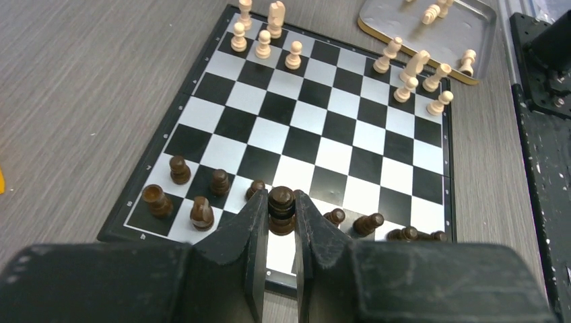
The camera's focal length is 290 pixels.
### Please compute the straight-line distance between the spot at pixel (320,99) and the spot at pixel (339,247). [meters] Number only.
0.237

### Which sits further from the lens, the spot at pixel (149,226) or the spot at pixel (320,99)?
spot at pixel (320,99)

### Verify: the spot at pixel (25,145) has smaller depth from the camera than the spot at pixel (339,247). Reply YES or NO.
NO

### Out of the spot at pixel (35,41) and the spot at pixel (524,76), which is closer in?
spot at pixel (35,41)

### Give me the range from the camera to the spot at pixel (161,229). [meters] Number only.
0.215

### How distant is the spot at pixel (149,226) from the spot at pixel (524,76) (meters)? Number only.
0.499

